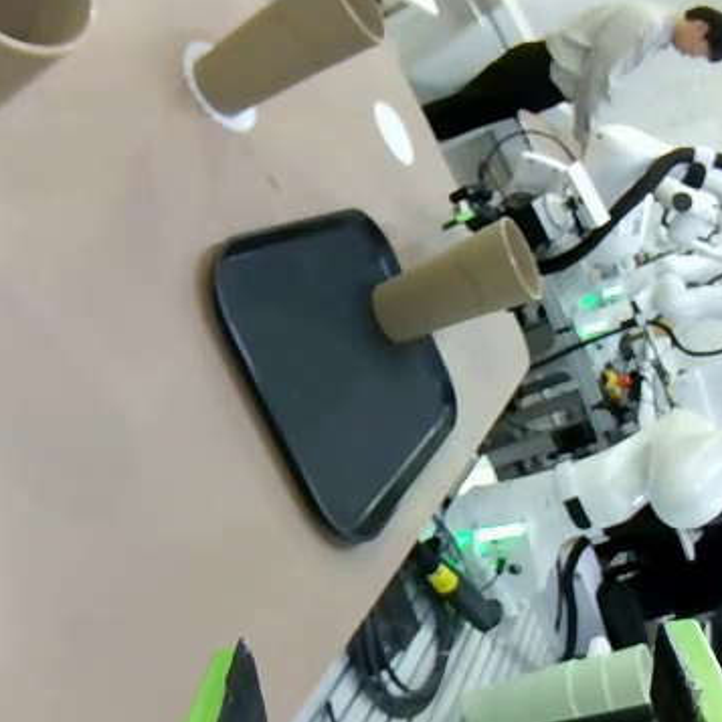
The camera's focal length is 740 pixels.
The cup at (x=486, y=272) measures 67 mm across.
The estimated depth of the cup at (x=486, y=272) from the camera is 685 mm.
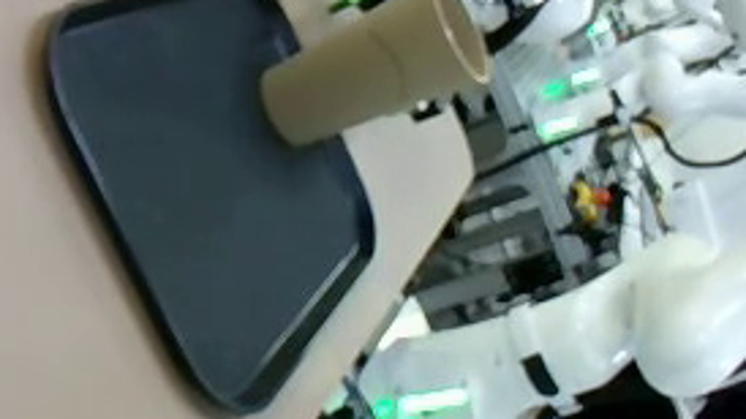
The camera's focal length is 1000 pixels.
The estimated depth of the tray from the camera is 669 mm.
